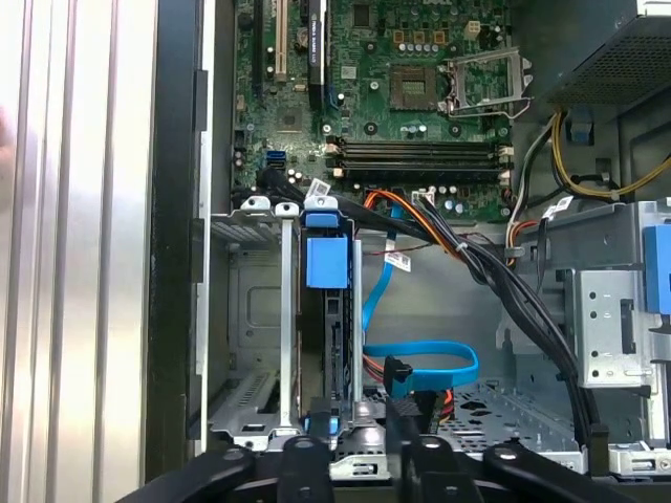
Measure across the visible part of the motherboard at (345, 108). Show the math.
True size ≈ 24.2 cm
Edge pixels: (235, 106), (515, 112)
Size in the image = √((515 - 235)² + (112 - 106)²) = 280 px
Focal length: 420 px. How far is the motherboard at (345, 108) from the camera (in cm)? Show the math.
Depth = focal length × true size / size in the image = 420 × 24.2 / 280 = 36.3 cm
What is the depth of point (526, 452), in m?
0.115
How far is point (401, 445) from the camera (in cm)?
12.2
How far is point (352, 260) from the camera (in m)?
0.227
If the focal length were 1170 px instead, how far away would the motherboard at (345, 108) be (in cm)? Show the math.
Depth = focal length × true size / size in the image = 1170 × 24.2 / 280 = 101.1 cm
